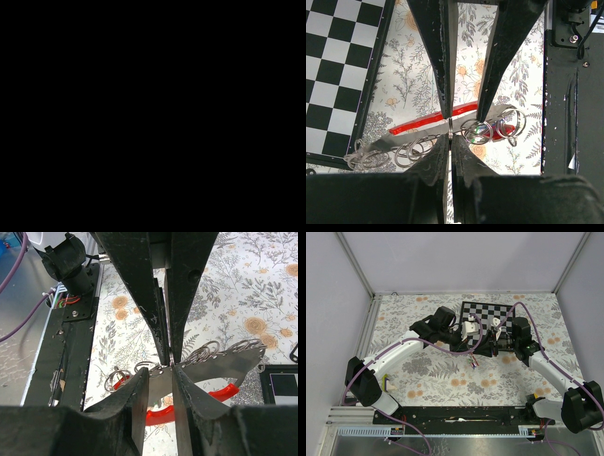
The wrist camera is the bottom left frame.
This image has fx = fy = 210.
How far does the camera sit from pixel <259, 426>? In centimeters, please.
The depth is 3.1 cm.
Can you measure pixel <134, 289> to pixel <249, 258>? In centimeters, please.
Around 47.7 cm.
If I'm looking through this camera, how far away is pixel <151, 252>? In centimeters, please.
Roughly 10.7 cm from the viewpoint.
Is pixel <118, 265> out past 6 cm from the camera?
Yes
